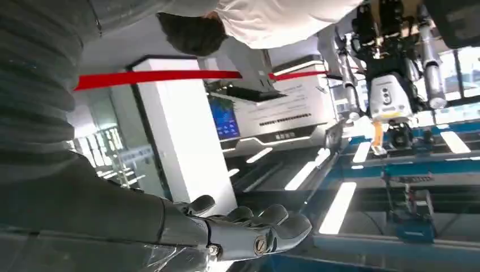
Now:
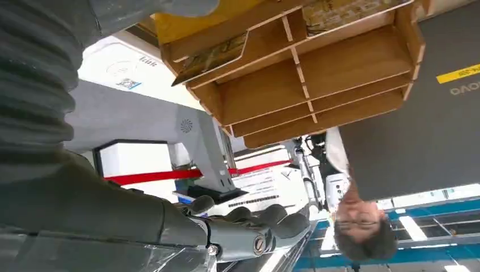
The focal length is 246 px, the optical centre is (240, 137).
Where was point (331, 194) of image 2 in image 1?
[376, 98]
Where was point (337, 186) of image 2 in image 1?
[384, 90]
